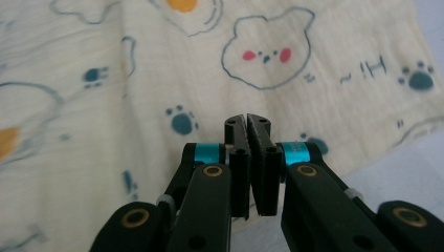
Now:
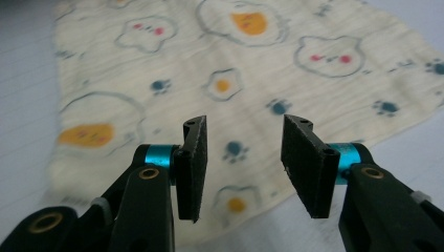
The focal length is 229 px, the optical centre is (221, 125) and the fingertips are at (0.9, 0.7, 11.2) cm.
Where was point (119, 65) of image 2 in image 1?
[50, 43]
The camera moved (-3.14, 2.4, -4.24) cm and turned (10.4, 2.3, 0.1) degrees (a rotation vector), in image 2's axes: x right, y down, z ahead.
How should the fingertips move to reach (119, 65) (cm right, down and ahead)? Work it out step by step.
Same point in image 1: (50, 43)
Lens distortion: small
Corrected for the turn = (50, 43) rotated by (-10.4, -2.3, -0.1) degrees = (44, 86)
Parallax in x = 44 - 119 = -75 px
Pixels from centre = 44 - 221 = -177 px
Depth = (focal length * move right - pixels from centre * move ahead) / parallax = (229 * (-3.14) - (-177) * (-4.24)) / (-75) = (-719.06 - 750.48) / (-75) = -1469.54 / (-75) = 19.6 cm
Right of the camera = (x - centre x) * depth / focal length = (119 - 221) * 19.6 / 229 = -8.7 cm
Down from the camera = (y - centre y) * depth / focal length = (65 - 125) * 19.6 / 229 = -5.1 cm
Offset = (right, down, depth) - fingertips = (-8.7, -5.1, 19.6) - (0.9, 0.7, 11.2) = (-9.6, -5.8, 8.4) cm
Between the fingers? no
